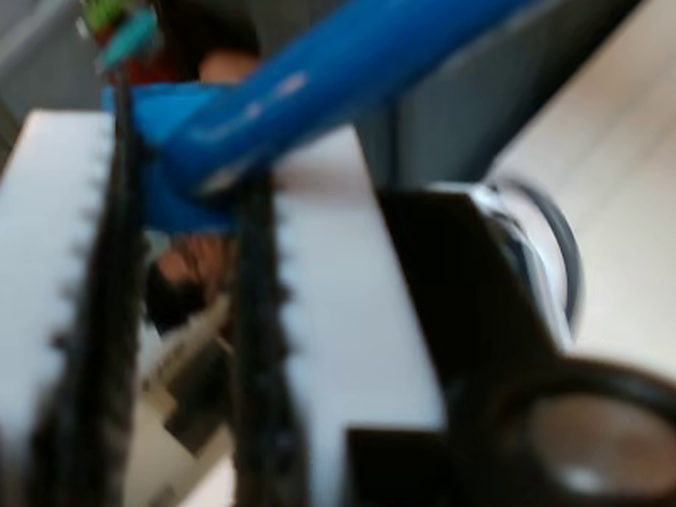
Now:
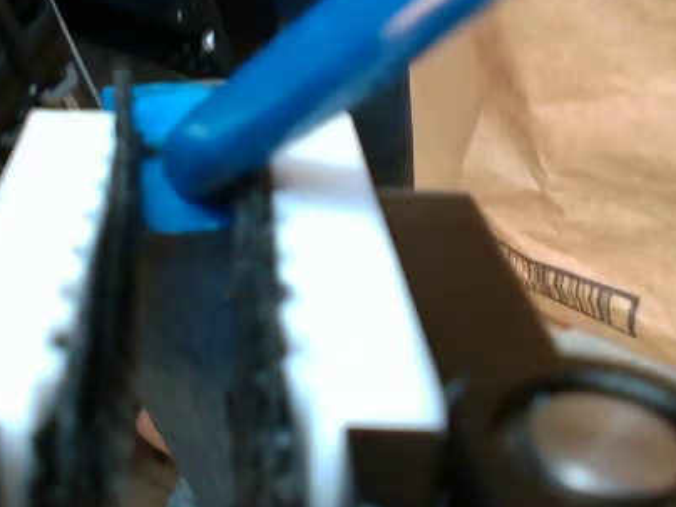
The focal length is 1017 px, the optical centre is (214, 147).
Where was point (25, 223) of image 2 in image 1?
moved
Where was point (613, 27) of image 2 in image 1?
out of view
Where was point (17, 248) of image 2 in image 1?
moved
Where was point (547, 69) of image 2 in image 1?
out of view
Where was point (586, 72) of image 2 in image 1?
out of view
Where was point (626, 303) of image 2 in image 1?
out of view
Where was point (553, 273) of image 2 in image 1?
out of view
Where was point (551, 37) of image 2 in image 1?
out of view
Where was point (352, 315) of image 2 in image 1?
moved
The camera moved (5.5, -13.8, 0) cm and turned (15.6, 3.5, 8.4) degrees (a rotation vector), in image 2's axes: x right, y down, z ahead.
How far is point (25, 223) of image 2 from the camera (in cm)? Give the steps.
Same point in image 1: it moved, so can't triangulate
Estimated depth ≈ 8.8 cm
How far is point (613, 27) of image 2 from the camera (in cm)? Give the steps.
Same point in image 1: out of view, so can't triangulate
Estimated depth ≈ 38.7 cm
